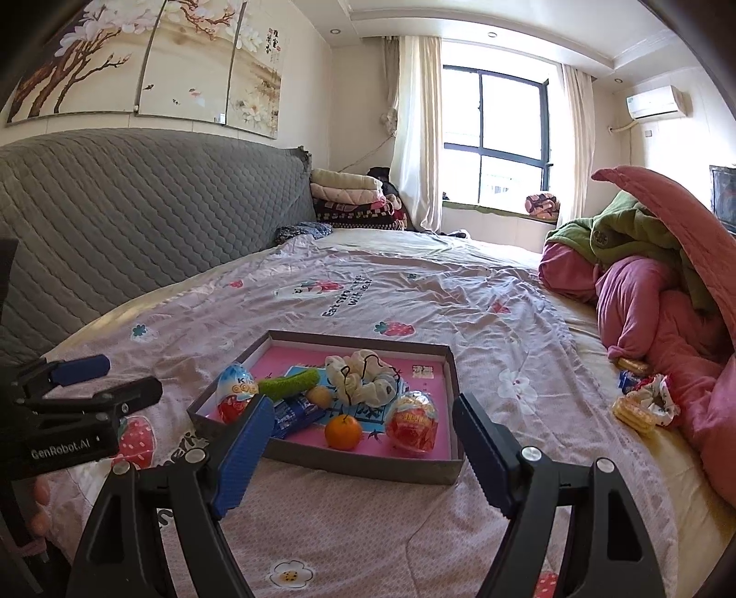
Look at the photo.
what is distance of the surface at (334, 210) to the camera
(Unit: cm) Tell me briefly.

192.0 cm.

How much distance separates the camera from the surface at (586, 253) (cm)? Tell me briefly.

Depth: 68.8 cm.

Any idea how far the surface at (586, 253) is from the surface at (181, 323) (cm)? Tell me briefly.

Somewhere around 114.8 cm.

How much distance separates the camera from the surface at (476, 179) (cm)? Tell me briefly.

Around 296.1 cm.

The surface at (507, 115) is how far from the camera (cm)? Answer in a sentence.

I'd say 249.0 cm.

